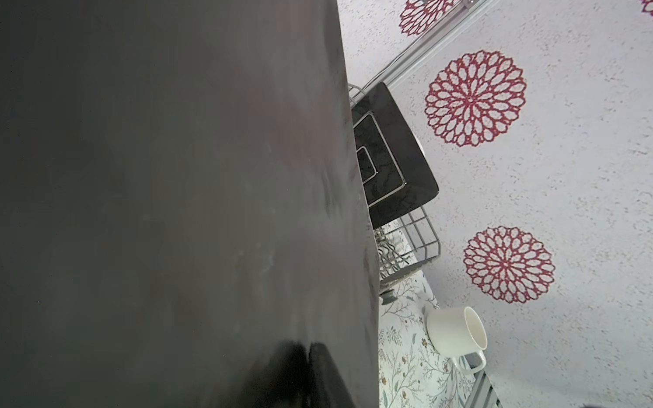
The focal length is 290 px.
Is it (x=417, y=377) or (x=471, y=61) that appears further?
(x=471, y=61)

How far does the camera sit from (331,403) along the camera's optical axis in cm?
6.5

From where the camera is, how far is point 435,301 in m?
0.806

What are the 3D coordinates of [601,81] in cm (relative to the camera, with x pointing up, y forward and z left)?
(22.4, 65.8, -52.1)

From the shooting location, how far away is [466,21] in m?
0.755

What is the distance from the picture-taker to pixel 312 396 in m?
0.070

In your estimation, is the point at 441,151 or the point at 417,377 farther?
the point at 441,151

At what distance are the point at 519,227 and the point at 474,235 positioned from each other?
3.61 inches

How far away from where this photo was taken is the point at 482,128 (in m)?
0.776

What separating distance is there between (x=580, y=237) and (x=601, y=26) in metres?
0.386

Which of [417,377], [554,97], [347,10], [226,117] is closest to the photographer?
[226,117]

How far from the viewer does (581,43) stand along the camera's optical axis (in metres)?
0.665

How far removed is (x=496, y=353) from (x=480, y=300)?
122 mm

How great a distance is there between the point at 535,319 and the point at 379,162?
54.0cm

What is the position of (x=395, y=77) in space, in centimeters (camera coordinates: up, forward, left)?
(33.6, 85.8, -18.4)

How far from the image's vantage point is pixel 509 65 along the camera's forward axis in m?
0.732

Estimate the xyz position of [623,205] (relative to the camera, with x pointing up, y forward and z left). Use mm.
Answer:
(-1, 667, -557)

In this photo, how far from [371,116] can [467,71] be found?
0.384 meters

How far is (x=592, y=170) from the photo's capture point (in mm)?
683

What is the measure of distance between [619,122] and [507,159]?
0.581ft

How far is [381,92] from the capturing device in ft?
1.753

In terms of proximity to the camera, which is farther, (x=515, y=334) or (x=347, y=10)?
(x=515, y=334)

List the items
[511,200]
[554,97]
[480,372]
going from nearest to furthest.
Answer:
[554,97], [511,200], [480,372]
